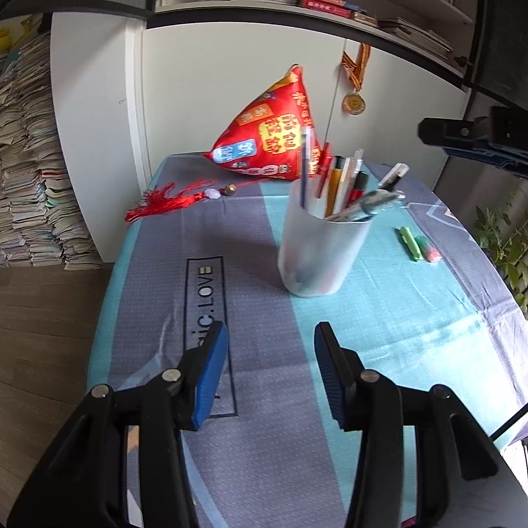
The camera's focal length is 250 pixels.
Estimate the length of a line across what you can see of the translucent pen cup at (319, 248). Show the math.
Physical size: about 7.1 cm
Edges: (283, 230), (352, 265)
Apparent size = sqrt((352 - 283)^2 + (265 - 230)^2) = 77 px
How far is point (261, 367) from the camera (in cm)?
18.7
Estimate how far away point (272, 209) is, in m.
0.34
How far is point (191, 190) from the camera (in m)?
0.35
